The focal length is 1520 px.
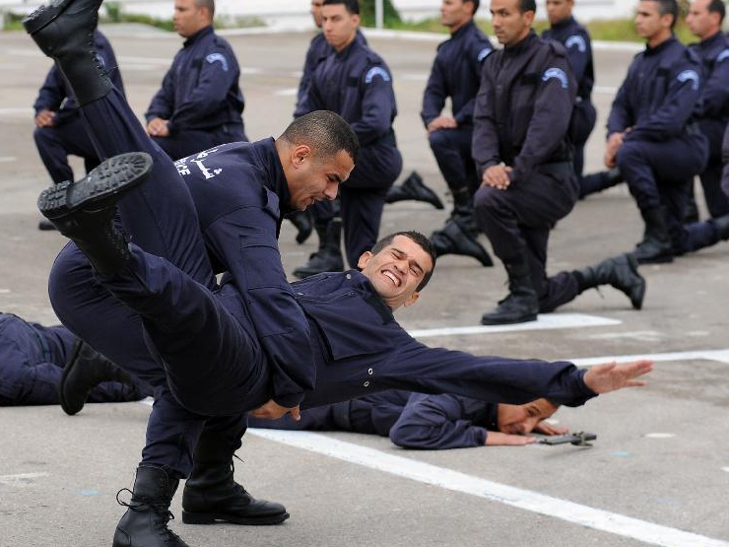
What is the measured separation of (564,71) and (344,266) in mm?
2427

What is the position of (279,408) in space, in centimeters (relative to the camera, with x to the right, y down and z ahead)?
(-30, 47, 528)

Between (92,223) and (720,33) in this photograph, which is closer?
(92,223)

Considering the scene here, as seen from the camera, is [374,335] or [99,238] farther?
[374,335]

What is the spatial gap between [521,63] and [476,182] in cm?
298

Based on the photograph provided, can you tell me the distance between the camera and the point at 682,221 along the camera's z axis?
1251cm

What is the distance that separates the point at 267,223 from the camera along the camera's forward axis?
17.6 ft

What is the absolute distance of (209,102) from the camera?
37.1 ft

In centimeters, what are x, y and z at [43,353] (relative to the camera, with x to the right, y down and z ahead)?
(-161, 40, 764)

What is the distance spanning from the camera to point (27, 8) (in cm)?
3717

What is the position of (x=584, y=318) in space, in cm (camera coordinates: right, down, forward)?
(146, 30, 1008)

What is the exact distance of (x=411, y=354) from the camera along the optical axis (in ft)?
18.3

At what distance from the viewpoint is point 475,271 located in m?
11.7

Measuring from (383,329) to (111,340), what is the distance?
993 mm

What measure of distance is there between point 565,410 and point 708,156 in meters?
5.52

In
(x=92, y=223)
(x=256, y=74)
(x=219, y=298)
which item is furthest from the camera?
(x=256, y=74)

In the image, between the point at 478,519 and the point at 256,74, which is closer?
the point at 478,519

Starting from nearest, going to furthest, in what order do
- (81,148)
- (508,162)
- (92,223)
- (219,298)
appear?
(92,223) → (219,298) → (508,162) → (81,148)

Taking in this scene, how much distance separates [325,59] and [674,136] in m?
2.94

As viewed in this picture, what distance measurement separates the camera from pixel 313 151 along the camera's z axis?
5628 millimetres

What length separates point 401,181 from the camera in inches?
613

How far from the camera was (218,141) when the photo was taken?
37.7 feet

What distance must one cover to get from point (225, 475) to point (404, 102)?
16.9 m
